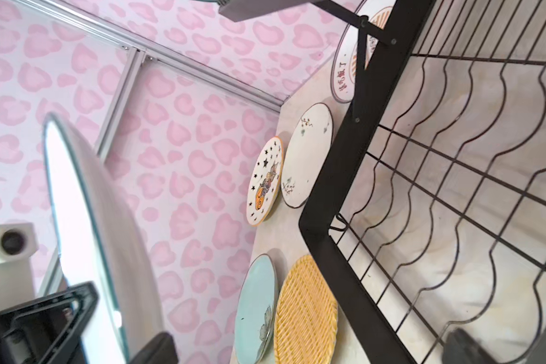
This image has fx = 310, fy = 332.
Q: What is the projected distance from the fingertips to the yellow woven plate at pixel (306, 302) along the approach direction? In meters, please.
A: The forward distance from the fingertips along the tool axis to the yellow woven plate at pixel (306, 302) is 0.282m.
Q: side-to-side offset of the yellow woven plate at pixel (306, 302) from fingertips
In meters, please.
A: Compared with the fingertips, the yellow woven plate at pixel (306, 302) sits off to the side by 0.005m right.
